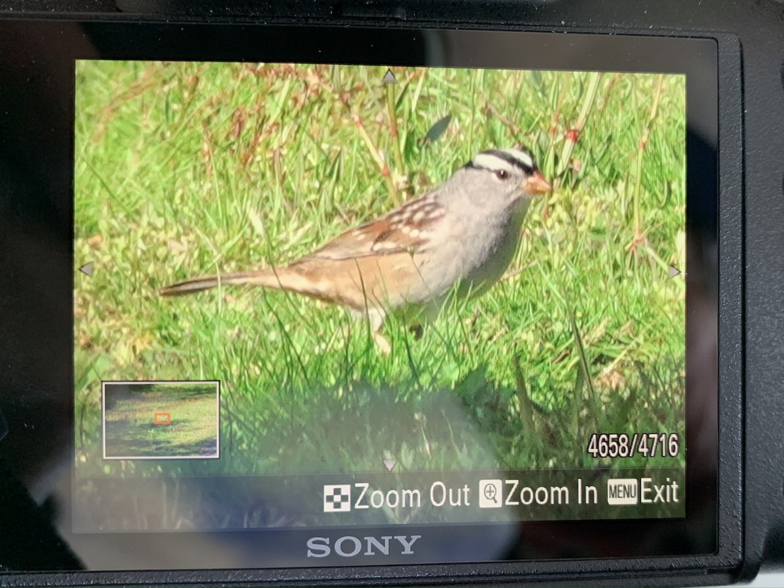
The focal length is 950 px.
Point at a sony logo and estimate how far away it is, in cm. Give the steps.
Position in the image: (360, 545)
Opposite edges: (307, 548), (415, 541)
Size in the image = √((415 - 307)² + (548 - 541)²) = 108 px
Actual size ≈ 1.1 cm
Depth = focal length × actual size / size in the image = 950 × 1.1 / 108 = 9.7 cm
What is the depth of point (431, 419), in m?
0.09
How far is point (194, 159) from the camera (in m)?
0.09
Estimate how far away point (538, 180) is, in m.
0.10
